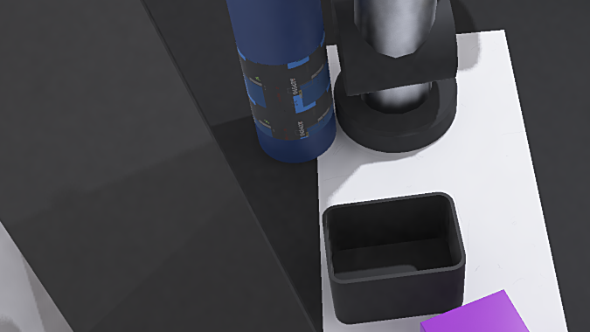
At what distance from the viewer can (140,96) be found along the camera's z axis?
2.240m

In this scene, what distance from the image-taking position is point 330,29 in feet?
3.698

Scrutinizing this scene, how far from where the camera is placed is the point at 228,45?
113.0 cm

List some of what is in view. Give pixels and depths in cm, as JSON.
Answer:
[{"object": "bin", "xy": [391, 251], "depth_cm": 92.1}]

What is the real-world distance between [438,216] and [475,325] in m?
0.143

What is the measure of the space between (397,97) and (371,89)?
0.040 meters

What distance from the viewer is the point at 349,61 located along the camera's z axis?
904 mm

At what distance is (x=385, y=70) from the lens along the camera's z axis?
914 mm

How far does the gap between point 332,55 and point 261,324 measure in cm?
86.4

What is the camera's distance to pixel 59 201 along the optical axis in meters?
2.074

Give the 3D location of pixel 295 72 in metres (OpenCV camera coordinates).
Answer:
(0.000, -0.090, 0.895)

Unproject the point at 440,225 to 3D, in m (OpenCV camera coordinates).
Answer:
(0.142, 0.059, 0.906)

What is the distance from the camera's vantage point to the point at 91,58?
7.675 ft

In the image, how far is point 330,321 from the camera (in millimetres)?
885
